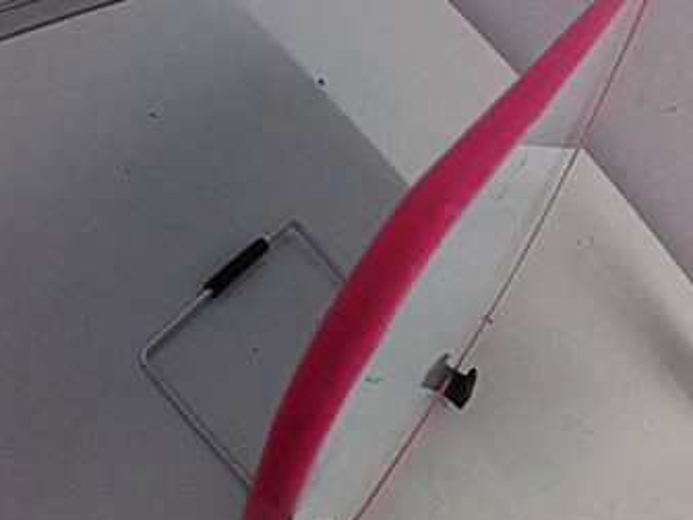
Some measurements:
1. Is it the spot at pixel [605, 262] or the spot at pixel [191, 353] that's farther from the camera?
The spot at pixel [605, 262]
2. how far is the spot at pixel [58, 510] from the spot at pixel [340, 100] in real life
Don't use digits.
Three hundred ninety-seven millimetres
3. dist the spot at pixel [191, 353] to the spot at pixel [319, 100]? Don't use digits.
Two hundred sixty-one millimetres
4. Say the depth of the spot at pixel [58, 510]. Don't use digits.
Three hundred six millimetres
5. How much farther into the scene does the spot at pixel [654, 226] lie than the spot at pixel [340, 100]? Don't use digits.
Two hundred twenty-nine millimetres
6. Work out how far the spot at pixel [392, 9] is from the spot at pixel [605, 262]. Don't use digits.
Three hundred forty-five millimetres
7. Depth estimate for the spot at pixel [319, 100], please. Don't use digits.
Five hundred sixty-five millimetres
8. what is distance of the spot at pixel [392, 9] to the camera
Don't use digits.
Seven hundred ten millimetres
